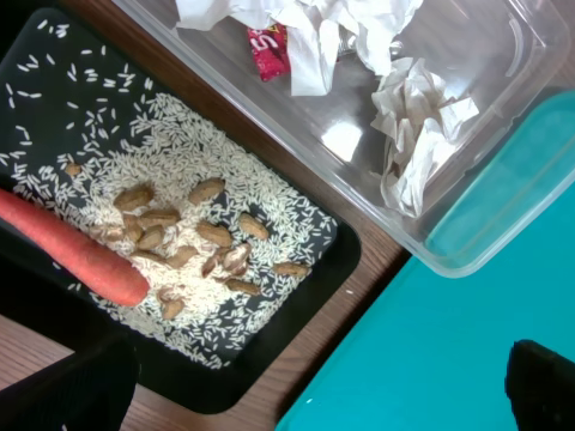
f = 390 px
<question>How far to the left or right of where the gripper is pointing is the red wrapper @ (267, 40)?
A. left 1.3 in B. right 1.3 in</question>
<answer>A</answer>
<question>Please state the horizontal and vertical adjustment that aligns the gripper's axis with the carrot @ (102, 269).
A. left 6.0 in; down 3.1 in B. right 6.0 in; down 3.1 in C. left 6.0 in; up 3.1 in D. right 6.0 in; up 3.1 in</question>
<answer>A</answer>
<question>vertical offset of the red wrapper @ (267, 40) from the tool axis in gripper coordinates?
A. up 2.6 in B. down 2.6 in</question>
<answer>A</answer>
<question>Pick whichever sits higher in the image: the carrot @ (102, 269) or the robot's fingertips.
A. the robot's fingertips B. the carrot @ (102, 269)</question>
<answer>B</answer>
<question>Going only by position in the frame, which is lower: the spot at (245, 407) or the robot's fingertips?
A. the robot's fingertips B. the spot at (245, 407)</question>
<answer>B</answer>
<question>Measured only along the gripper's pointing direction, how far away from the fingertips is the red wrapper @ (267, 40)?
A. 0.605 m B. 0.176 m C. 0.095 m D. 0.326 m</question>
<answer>B</answer>
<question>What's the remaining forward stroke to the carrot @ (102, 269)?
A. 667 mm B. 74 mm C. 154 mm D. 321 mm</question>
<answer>C</answer>
